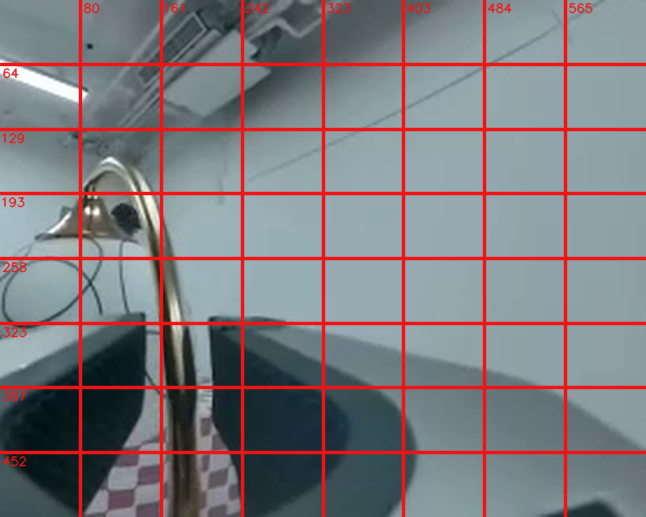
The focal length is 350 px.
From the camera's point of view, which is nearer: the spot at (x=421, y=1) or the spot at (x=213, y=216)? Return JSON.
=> {"result": "spot at (x=421, y=1)"}
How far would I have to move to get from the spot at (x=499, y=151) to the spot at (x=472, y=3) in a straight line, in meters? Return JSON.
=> {"result_m": 0.87}
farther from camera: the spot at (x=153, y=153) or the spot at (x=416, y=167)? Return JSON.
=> {"result": "spot at (x=153, y=153)"}
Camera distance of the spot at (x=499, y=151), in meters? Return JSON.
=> {"result_m": 1.72}
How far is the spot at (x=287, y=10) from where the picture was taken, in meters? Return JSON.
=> {"result_m": 1.91}
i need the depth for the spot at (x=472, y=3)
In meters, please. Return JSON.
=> {"result_m": 1.73}
